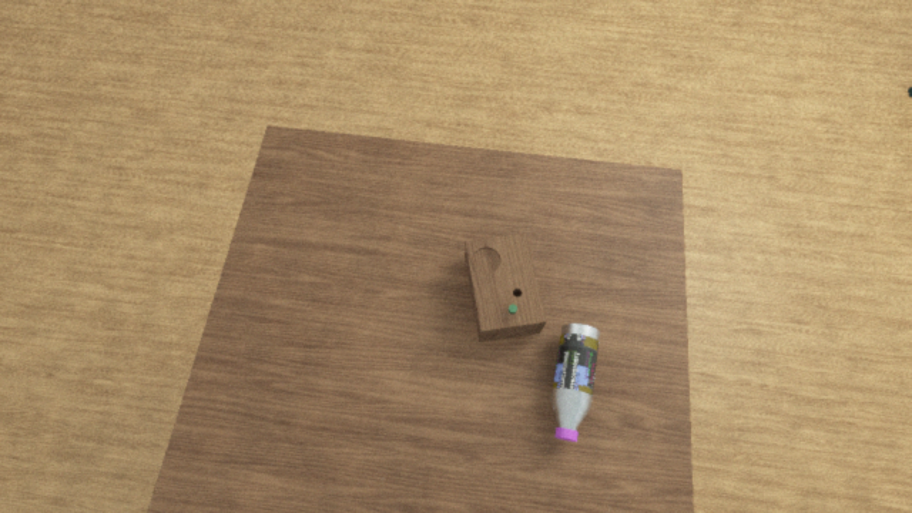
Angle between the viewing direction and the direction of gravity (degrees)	22°
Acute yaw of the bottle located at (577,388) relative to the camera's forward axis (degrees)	13°
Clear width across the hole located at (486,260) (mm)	43 mm
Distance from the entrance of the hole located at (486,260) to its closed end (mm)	5 mm
